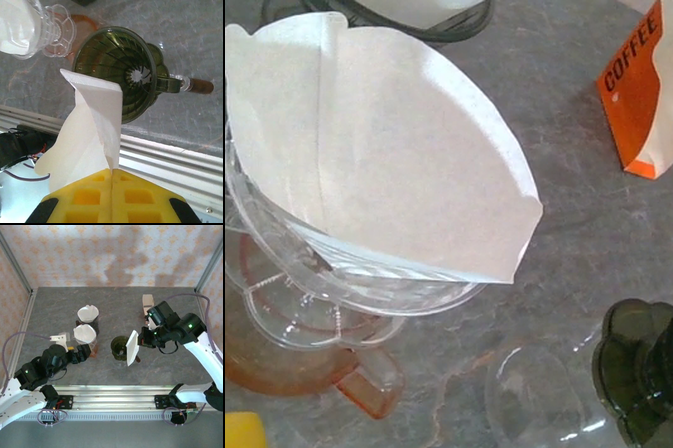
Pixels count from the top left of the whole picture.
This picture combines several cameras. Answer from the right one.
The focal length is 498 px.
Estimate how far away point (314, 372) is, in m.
0.283
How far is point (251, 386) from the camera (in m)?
0.266
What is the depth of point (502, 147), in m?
0.189
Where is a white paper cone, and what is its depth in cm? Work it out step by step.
Position in the image: (375, 158)
Edge pixels: (227, 102), (534, 186)
Size in pixels = √((534 - 227)² + (186 - 102)²) = 318 px
Physical size ≈ 10.4 cm
Depth = focal length · physical size / size in pixels = 498 · 10.4 / 318 = 16.3 cm
